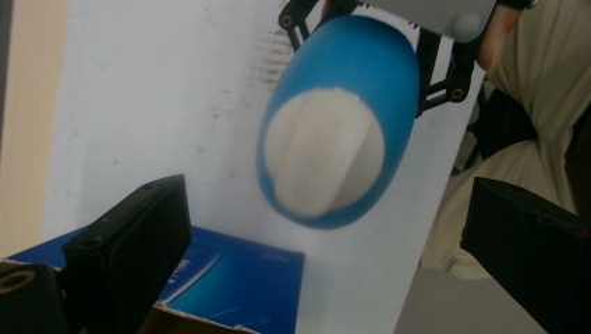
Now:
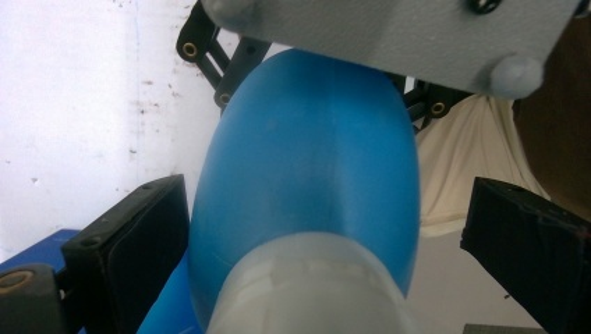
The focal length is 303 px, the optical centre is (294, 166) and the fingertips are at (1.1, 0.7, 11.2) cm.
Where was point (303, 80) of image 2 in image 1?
[386, 63]
